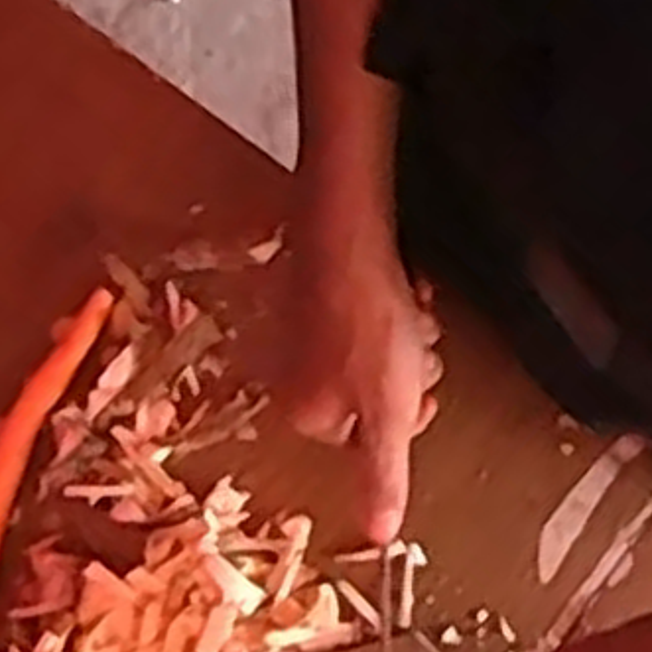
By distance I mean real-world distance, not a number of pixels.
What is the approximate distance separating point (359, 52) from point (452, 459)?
0.262m

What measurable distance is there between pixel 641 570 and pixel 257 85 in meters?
0.998

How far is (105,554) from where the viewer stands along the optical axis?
26.11 inches

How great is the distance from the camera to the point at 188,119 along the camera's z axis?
0.716 meters

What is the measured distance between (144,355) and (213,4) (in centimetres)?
95.0

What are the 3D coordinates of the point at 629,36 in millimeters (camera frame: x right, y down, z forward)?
(83, -79, 355)

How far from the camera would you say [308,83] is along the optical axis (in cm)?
50.7

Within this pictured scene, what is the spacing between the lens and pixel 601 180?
0.368m

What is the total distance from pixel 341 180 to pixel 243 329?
0.203 m

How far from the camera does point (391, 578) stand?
0.662 meters

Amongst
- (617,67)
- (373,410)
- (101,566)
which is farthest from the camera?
(101,566)

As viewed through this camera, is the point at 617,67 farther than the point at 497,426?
No

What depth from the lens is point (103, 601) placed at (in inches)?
25.28

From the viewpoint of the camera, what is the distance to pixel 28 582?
2.226 ft

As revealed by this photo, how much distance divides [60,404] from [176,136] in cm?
15.0

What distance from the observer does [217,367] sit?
69.1 centimetres

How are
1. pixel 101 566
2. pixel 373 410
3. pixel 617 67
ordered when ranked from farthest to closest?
pixel 101 566, pixel 373 410, pixel 617 67

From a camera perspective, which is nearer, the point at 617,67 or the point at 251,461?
the point at 617,67

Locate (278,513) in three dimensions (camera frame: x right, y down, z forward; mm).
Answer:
(-22, 92, 678)

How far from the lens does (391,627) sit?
0.653 metres

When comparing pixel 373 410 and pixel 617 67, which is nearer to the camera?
pixel 617 67

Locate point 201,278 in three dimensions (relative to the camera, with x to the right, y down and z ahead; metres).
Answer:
(-0.063, -0.025, 0.698)

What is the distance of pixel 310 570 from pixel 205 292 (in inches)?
5.91
